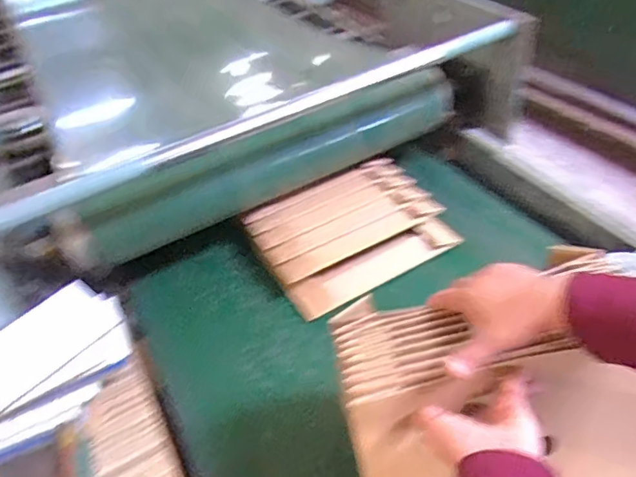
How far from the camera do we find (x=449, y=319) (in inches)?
20.35

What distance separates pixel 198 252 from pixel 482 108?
2.343 ft

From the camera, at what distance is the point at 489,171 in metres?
1.09

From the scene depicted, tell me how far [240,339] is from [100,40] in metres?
1.48

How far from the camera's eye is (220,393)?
2.553ft

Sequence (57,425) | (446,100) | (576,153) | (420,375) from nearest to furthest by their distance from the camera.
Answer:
(420,375)
(57,425)
(446,100)
(576,153)

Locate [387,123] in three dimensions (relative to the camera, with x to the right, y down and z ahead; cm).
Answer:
(13.3, -22.1, 98.1)

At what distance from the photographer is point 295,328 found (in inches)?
32.80

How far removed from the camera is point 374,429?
0.50 meters

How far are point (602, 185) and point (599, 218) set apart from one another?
1.41 m

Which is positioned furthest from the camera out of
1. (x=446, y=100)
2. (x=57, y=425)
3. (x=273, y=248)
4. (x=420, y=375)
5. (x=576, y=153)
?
(x=576, y=153)

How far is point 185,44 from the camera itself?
4.907 ft

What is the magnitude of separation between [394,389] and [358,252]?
0.45 meters

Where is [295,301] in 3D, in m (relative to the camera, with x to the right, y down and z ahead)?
(-0.039, 0.107, 0.872)

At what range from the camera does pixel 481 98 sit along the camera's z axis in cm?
114.2

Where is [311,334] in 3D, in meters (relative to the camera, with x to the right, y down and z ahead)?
(-0.010, 0.154, 0.815)

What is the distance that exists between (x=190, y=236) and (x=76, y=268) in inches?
7.71

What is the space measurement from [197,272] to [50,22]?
4.502 feet

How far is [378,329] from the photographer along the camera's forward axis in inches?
20.50

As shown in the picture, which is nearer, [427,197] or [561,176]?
[427,197]

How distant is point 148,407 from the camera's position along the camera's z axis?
69.7cm

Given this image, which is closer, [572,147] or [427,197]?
[427,197]

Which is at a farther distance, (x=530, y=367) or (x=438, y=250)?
(x=438, y=250)
